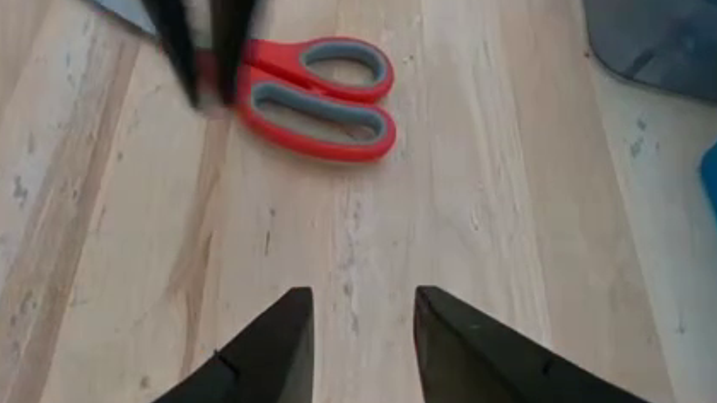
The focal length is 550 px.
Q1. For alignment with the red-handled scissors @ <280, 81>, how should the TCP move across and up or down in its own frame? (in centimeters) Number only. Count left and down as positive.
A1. 2, -2

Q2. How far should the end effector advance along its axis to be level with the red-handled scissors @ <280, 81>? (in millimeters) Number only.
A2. 168

